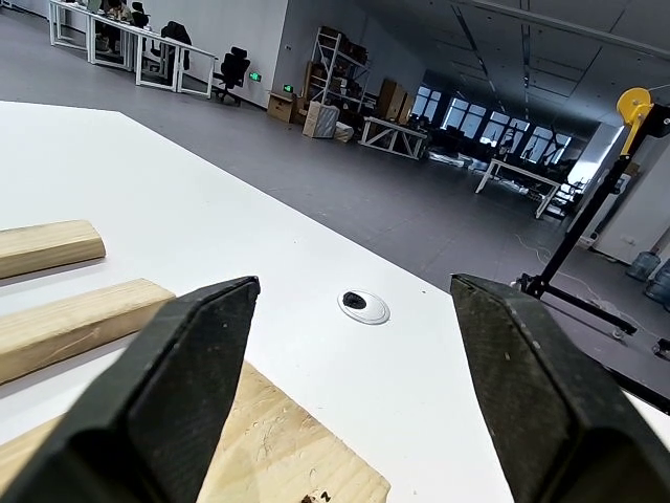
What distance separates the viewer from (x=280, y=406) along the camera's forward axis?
0.18 m

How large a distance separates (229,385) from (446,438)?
201mm

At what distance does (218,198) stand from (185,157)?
6.83 inches

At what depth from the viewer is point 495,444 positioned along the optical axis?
0.243ft

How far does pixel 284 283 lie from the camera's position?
0.33 meters

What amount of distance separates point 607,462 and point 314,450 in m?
0.14

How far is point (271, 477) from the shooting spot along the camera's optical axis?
5.76 inches

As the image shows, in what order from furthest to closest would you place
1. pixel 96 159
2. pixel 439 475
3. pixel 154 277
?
pixel 96 159 → pixel 154 277 → pixel 439 475

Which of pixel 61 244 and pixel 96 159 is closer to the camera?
pixel 61 244

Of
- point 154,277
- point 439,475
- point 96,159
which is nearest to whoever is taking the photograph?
point 439,475

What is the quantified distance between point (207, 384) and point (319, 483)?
0.11m

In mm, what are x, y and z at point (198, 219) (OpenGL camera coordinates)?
(-185, 58, -391)

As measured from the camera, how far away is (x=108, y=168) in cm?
43.9

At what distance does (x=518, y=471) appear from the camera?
0.208 feet

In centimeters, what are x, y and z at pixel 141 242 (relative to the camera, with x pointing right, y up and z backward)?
(-20.6, 2.4, -31.8)

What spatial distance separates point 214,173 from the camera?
0.54 m

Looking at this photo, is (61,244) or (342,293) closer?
(61,244)

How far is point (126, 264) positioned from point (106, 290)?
7.1 centimetres

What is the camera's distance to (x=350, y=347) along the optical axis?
0.915 feet

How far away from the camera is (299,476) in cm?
15.0

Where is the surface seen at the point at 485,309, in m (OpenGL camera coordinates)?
(0.033, -0.010, -0.078)

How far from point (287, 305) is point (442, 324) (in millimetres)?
173

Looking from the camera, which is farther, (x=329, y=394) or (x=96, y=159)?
(x=96, y=159)
